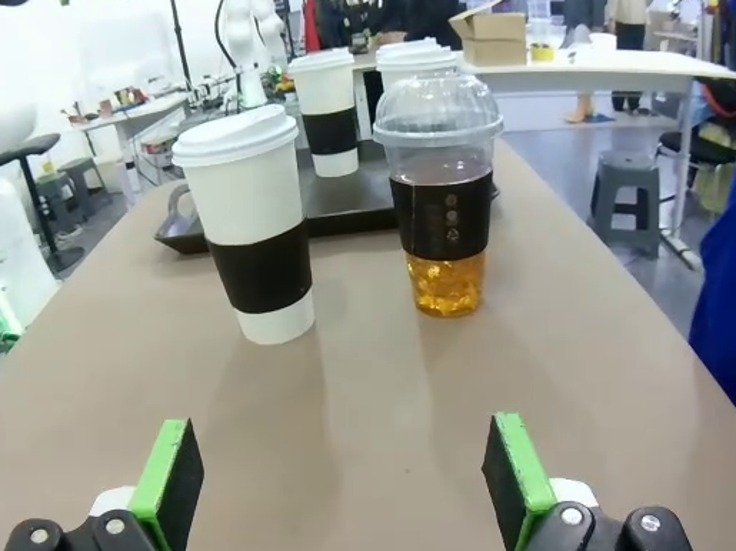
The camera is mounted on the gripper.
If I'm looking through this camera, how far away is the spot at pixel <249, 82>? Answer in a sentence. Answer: The spot at pixel <249, 82> is at a depth of 216.8 centimetres.
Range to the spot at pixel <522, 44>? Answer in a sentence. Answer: Looking through the camera, the spot at pixel <522, 44> is about 158.6 centimetres away.
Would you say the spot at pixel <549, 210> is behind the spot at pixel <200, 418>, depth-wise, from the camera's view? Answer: yes
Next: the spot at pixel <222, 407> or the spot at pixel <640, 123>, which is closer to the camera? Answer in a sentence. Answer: From the camera's viewpoint, the closer of the spot at pixel <222, 407> and the spot at pixel <640, 123> is the spot at pixel <222, 407>.
